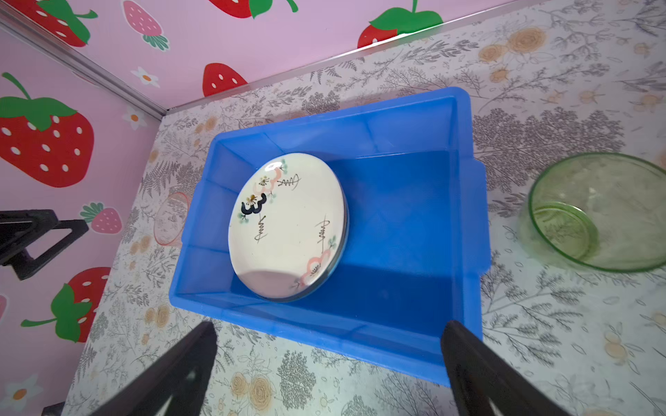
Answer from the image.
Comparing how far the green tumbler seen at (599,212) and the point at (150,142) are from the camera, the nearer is the green tumbler seen at (599,212).
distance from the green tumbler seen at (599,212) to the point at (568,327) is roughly 10.9 centimeters
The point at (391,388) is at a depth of 26.9 centimeters.
